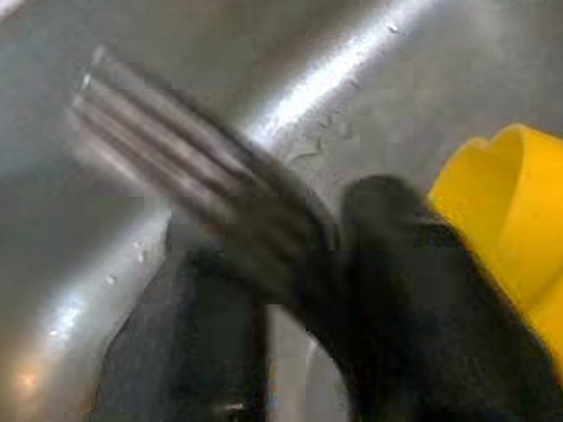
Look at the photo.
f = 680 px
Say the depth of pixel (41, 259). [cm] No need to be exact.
32 centimetres
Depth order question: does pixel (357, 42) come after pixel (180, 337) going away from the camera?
Yes
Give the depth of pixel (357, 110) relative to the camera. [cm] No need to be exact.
31 centimetres
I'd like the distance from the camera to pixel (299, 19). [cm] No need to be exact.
29 centimetres
